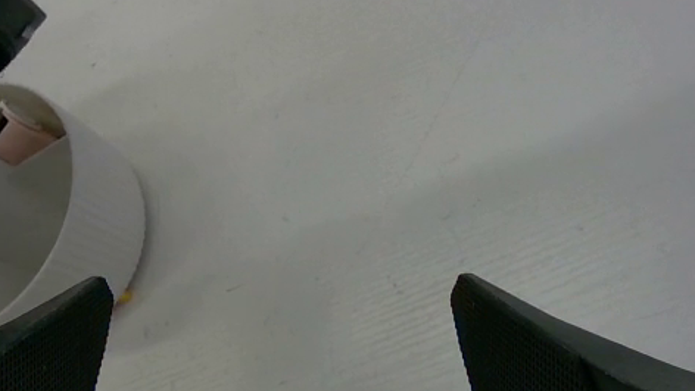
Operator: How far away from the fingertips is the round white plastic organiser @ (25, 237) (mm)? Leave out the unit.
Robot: 225
